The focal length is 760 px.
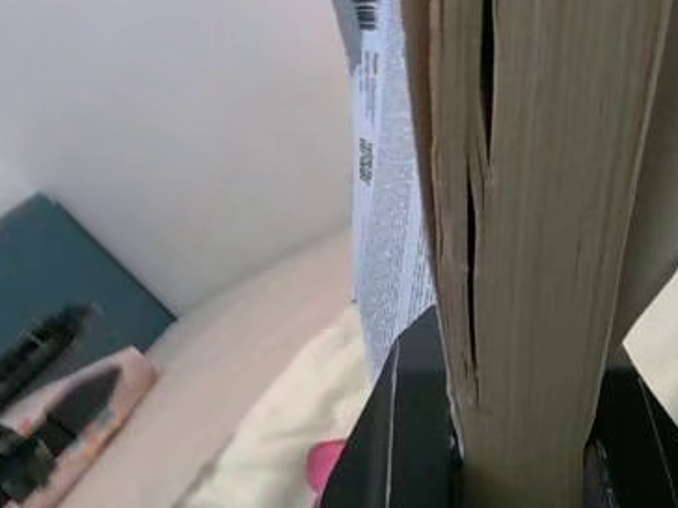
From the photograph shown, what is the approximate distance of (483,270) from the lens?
0.062m

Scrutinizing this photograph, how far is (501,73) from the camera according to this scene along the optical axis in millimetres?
58

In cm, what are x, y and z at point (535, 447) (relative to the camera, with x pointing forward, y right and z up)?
(6.8, 1.8, -1.8)

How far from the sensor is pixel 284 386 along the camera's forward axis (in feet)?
2.005

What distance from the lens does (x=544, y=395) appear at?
6.5 cm

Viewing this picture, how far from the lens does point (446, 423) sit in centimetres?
7.0

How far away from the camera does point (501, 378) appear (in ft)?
0.214

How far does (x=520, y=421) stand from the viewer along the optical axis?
0.067 meters

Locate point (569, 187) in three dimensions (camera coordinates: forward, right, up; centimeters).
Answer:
(5.8, 1.8, 0.5)

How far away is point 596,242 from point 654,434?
0.021 metres

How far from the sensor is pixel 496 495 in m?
0.070

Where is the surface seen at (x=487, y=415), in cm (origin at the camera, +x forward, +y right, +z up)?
(6.7, 1.3, -1.5)

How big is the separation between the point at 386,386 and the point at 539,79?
1.34 inches

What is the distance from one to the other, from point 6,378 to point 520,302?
15.80 inches

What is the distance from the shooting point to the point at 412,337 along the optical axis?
0.081 m
